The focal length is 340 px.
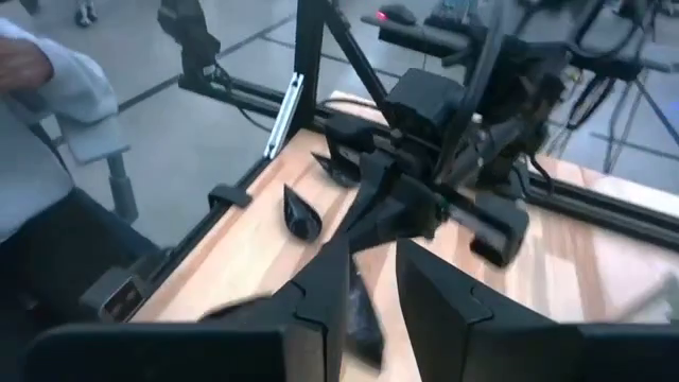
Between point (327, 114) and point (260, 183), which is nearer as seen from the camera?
point (260, 183)

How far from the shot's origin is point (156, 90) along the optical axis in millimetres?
2519

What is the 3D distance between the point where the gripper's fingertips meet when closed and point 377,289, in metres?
0.336

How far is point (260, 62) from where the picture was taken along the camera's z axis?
2.579 metres

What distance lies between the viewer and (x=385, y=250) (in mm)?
475

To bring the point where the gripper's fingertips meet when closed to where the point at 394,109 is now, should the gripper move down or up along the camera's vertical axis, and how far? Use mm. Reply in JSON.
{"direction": "up", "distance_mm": 80}

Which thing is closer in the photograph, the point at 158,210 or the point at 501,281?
the point at 501,281

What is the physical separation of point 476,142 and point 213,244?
0.342 m

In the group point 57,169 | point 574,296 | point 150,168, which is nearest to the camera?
point 574,296

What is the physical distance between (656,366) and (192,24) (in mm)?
744

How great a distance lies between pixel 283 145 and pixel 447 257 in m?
0.340

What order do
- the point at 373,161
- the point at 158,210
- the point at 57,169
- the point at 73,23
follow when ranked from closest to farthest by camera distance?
the point at 373,161
the point at 57,169
the point at 158,210
the point at 73,23

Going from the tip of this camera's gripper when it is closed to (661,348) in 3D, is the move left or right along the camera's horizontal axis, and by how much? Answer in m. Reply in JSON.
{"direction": "right", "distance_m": 0.023}

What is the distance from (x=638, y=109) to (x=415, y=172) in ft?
11.445

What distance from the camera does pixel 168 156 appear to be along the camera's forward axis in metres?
1.961

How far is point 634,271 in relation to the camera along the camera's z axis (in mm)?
503

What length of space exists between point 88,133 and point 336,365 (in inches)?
29.07

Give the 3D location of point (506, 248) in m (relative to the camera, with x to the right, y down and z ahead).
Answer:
(0.110, 0.034, 0.226)

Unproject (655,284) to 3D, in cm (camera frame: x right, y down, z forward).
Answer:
(45.1, 12.6, 49.0)

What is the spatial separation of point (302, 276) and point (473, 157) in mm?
226

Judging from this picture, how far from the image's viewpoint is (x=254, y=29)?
2878 mm

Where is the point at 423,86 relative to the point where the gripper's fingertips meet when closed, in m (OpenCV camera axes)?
(0.046, -0.093, 0.122)

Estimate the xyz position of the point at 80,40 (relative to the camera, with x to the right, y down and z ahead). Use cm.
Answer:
(-223.3, -134.1, 293.6)

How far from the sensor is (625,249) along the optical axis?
1.755 feet

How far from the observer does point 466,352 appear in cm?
6.1

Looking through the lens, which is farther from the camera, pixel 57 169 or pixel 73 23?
pixel 73 23

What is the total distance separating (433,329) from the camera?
0.249 feet
